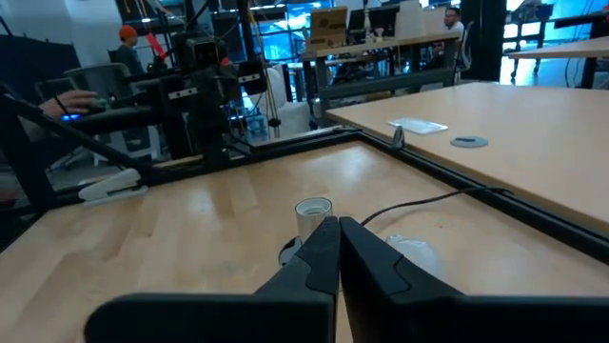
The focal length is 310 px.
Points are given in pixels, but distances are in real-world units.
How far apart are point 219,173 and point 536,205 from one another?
24.03 inches

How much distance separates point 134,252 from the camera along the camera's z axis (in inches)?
17.61

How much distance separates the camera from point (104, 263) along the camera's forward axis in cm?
43.2

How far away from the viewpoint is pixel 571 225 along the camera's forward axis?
359mm

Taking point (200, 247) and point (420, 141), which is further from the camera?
point (420, 141)

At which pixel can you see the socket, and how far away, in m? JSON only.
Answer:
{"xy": [312, 211], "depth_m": 0.332}

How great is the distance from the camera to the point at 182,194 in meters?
0.633

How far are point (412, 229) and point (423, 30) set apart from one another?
2.464m

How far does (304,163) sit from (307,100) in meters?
2.145

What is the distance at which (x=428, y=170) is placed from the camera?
1.864 ft

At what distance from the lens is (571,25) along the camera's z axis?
6.461 feet

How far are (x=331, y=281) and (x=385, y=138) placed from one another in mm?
805

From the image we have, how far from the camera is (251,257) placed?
15.82 inches

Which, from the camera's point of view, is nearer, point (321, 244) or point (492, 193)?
point (321, 244)

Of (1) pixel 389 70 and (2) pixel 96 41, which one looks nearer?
(1) pixel 389 70

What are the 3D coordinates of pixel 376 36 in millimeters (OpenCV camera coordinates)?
(554, -1097, 2469)

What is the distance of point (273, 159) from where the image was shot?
0.767 m

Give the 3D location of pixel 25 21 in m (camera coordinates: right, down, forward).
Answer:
(-3.517, -1.888, 3.810)
